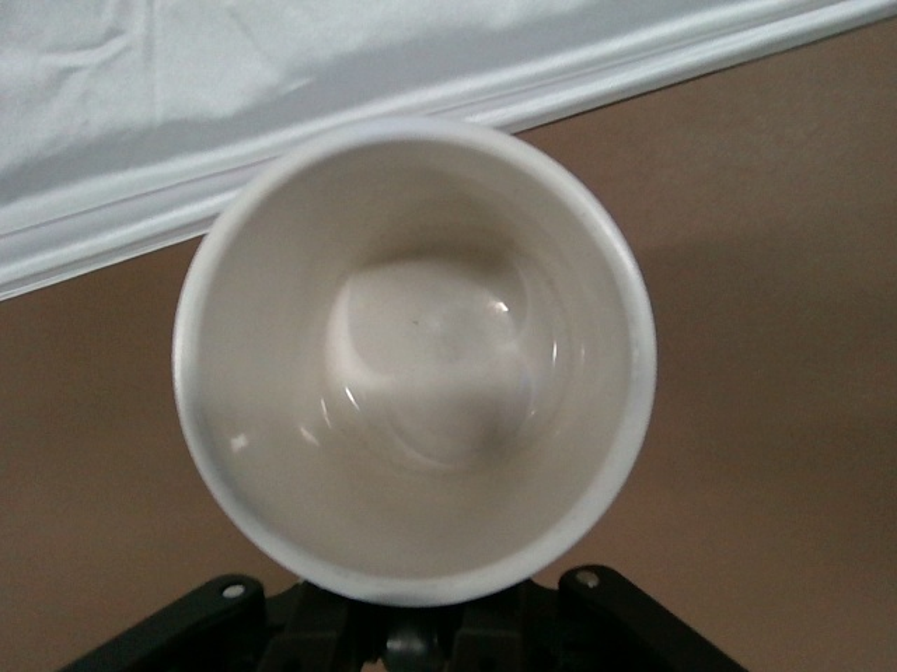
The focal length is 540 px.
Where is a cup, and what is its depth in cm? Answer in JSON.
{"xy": [415, 328], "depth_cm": 18.5}
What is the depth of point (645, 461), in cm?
29.6
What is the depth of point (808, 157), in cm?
27.2
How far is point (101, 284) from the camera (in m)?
0.320
